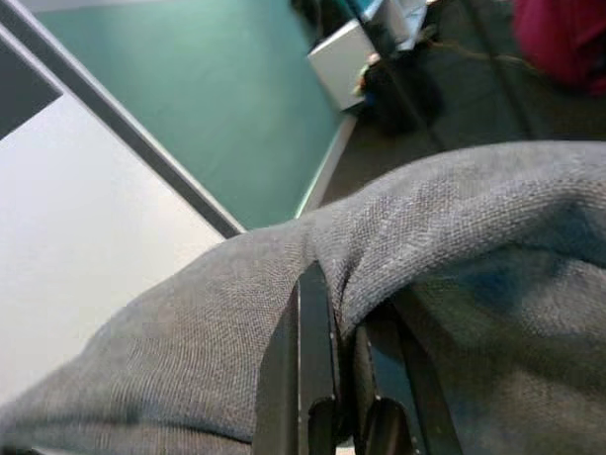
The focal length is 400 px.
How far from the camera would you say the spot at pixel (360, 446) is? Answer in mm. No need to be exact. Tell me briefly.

Roughly 71 millimeters from the viewpoint.

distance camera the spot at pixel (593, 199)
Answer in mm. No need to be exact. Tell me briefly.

Maybe 72 millimeters.

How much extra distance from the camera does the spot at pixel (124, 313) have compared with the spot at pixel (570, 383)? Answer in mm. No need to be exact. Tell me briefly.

Just about 50 millimeters.

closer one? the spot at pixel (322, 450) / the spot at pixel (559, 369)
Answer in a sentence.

The spot at pixel (322, 450) is closer to the camera.

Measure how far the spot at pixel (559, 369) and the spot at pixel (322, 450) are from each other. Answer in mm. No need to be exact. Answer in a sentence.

I'd say 60 millimeters.

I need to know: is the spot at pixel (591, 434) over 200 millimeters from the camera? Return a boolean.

False

